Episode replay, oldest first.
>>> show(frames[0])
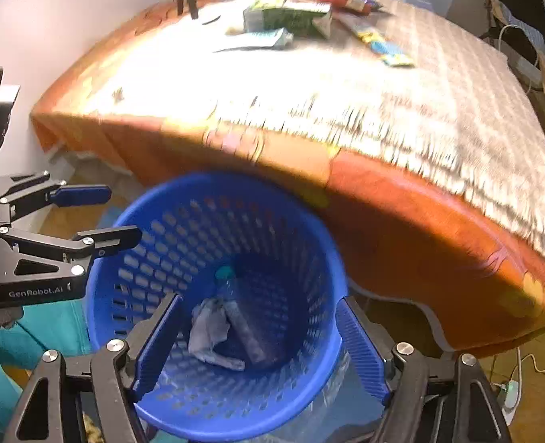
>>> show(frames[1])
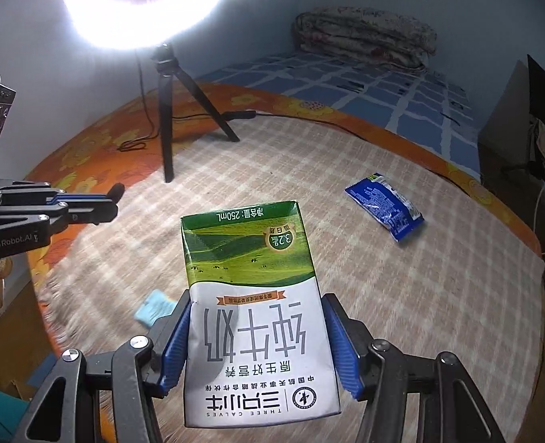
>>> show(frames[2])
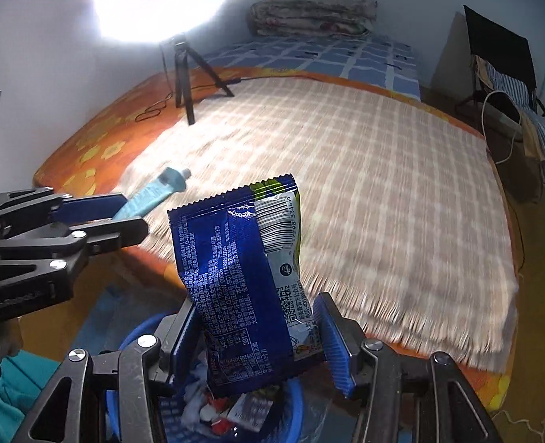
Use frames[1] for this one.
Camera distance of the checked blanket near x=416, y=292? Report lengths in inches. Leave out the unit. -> 8.9
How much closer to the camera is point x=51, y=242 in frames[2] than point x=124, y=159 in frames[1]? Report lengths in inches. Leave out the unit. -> 12.8
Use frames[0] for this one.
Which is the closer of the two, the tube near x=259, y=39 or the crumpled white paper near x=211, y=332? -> tube
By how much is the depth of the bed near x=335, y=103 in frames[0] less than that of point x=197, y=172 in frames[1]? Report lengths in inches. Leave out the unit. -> 6.3
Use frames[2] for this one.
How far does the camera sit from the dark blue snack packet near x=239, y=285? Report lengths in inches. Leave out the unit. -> 3.9
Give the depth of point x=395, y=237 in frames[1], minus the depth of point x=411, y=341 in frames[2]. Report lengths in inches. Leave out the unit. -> 2.3
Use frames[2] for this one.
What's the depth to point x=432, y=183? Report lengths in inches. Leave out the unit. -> 12.9
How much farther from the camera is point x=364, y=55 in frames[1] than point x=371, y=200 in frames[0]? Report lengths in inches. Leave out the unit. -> 32.5
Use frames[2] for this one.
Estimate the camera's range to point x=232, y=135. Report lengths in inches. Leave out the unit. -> 16.2
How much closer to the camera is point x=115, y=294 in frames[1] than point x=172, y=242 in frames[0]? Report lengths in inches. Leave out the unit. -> 3.2
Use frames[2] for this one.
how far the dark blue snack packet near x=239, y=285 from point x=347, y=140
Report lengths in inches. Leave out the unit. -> 14.2
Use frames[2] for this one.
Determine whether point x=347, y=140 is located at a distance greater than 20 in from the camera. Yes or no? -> no
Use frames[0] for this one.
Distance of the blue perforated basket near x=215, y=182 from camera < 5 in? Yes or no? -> no
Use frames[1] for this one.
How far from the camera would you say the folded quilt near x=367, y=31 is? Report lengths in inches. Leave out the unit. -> 34.5
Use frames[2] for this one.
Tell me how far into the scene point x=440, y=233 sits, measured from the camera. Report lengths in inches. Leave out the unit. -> 10.7
